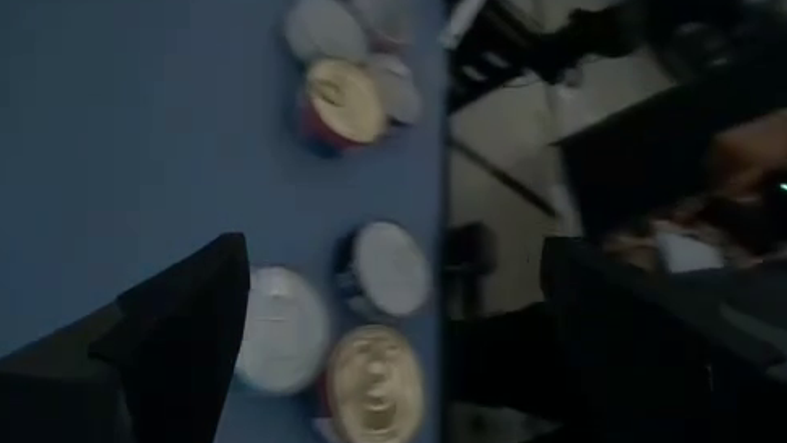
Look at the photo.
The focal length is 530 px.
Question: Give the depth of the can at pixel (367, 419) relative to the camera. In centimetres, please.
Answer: 35.1 centimetres

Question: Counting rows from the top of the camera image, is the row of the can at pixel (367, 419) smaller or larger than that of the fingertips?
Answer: larger

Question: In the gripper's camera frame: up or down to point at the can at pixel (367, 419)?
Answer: down

